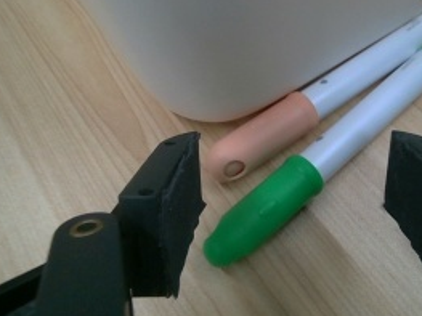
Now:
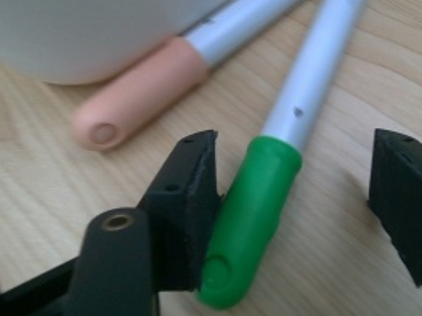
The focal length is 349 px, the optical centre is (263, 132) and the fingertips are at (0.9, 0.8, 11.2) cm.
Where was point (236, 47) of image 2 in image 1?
[341, 104]
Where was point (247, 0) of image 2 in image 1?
[355, 65]
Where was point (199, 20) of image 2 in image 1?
[316, 78]
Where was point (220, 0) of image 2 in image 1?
[335, 62]
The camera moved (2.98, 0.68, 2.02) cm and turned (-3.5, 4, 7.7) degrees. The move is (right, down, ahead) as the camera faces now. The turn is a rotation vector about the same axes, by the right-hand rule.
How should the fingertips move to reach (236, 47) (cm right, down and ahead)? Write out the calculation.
Same point in image 1: (341, 104)
Lens distortion: small
Without the rotation = (341, 104) rotated by (3.5, -4, -7.7) degrees = (310, 74)
Disparity in x = 310 - 236 = 74 px
Pixels from centre = 310 - 263 = 47 px
Depth = (focal length · move right - pixels from centre · move ahead) / disparity = (349 · 2.98 - 47 · 2.02) / 74 = (1040.02 - 94.94) / 74 = 945.08 / 74 = 12.8 cm
Right of the camera = (x - centre x) · depth / focal length = (236 - 263) · 12.8 / 349 = -1.0 cm
Down from the camera = (y - centre y) · depth / focal length = (47 - 132) · 12.8 / 349 = -3.1 cm
From the fingertips = (right, down, depth) - fingertips = (-1.0, -3.1, 12.8) - (0.9, 0.8, 11.2) = (-1.9, -3.9, 1.6) cm
If I closed now, would that point be between the fingertips? no
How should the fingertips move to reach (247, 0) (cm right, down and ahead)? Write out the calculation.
Same point in image 1: (355, 65)
Lens distortion: small
Without the rotation = (355, 65) rotated by (3.5, -4, -7.7) degrees = (319, 34)
Disparity in x = 319 - 247 = 72 px
Pixels from centre = 319 - 263 = 56 px
Depth = (focal length · move right - pixels from centre · move ahead) / disparity = (349 · 2.98 - 56 · 2.02) / 72 = (1040.02 - 113.12) / 72 = 926.9 / 72 = 12.9 cm
Right of the camera = (x - centre x) · depth / focal length = (247 - 263) · 12.9 / 349 = -0.6 cm
Down from the camera = (y - centre y) · depth / focal length = (0 - 132) · 12.9 / 349 = -4.9 cm
From the fingertips = (right, down, depth) - fingertips = (-0.6, -4.9, 12.9) - (0.9, 0.8, 11.2) = (-1.5, -5.7, 1.7) cm
If I closed now, would that point be between the fingertips? no
